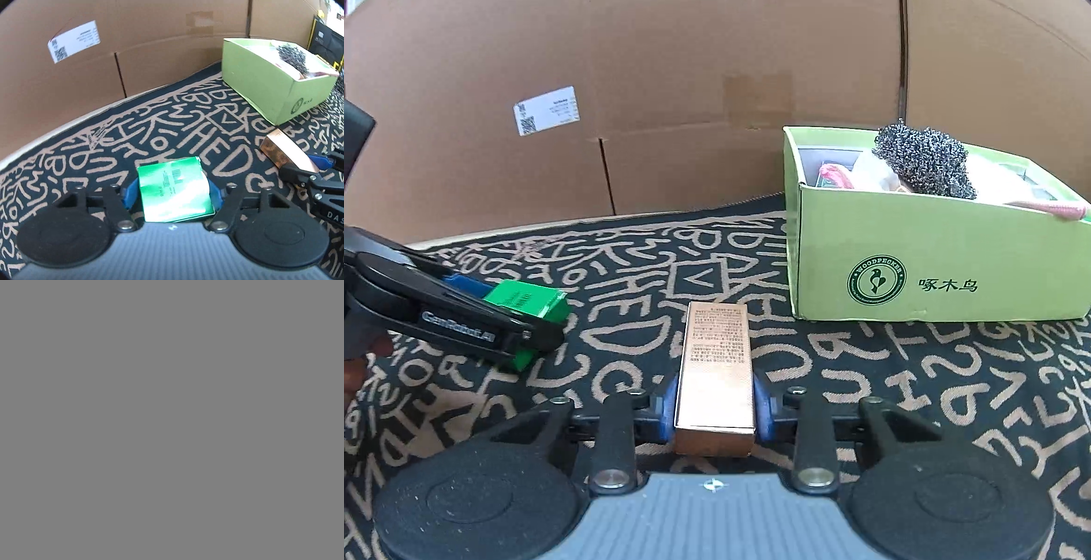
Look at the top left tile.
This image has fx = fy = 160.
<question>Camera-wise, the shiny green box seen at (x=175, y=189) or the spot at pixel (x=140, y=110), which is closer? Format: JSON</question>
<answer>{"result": "shiny green box seen at (x=175, y=189)"}</answer>
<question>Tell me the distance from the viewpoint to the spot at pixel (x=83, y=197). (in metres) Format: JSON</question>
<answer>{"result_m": 0.078}</answer>
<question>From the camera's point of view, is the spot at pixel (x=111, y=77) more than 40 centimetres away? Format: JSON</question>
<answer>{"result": false}</answer>
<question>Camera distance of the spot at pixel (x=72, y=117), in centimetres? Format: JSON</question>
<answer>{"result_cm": 26.3}</answer>
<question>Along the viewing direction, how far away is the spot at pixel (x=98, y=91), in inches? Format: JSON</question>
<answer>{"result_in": 10.3}</answer>
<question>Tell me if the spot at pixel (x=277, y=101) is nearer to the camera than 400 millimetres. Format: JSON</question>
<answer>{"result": true}</answer>
